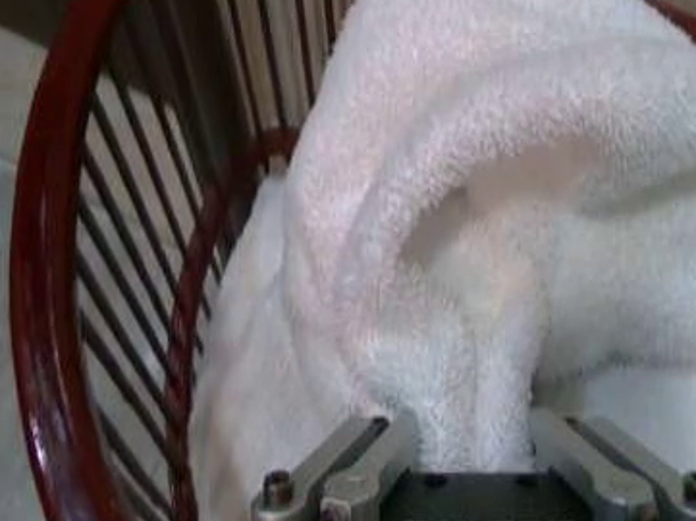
[request] Compared with the spot at pixel (53, 166), is the spot at pixel (419, 500) closer to the camera?
[reply] Yes.
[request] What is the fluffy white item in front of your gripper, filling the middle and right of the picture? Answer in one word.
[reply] Towel
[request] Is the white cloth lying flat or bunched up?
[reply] Bunched up in folds
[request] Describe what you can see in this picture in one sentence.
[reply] My gripper is at a fluffy white towel that sits bunched up in a basket with a glossy reddish-brown rim and thin dark bars.
[request] Report the depth value at the spot at pixel (6, 107). Reply in plain English.
[reply] The distance between the lens and the spot at pixel (6, 107) is 25.6 in.
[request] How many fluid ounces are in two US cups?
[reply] 16 fluid ounces
